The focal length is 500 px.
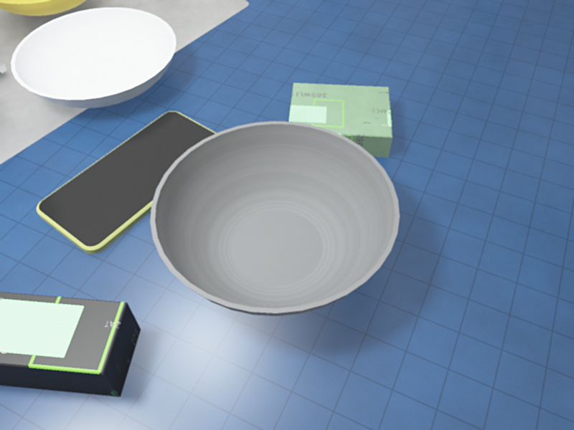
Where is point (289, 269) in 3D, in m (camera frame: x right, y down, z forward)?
(0.002, 0.040, 0.364)

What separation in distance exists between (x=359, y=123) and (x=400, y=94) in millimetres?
91

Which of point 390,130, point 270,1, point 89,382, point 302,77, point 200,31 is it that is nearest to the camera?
point 89,382

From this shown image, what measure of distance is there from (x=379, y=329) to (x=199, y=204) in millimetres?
158

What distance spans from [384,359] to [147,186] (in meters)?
0.228

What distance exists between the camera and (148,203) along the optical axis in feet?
1.310

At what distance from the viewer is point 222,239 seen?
0.380 meters

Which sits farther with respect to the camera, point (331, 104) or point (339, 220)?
point (331, 104)

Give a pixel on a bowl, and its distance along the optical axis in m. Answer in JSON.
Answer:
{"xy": [95, 56], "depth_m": 0.532}

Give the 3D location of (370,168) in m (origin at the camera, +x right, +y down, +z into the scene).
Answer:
(0.061, -0.034, 0.365)

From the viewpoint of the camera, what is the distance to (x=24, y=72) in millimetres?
479

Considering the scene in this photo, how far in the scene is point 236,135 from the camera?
38.7cm

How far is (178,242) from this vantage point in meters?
0.347

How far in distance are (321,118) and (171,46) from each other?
0.174m

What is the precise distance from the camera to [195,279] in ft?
1.076

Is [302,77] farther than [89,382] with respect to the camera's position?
Yes

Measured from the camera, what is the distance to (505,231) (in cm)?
39.0

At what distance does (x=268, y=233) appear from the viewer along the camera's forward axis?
385mm
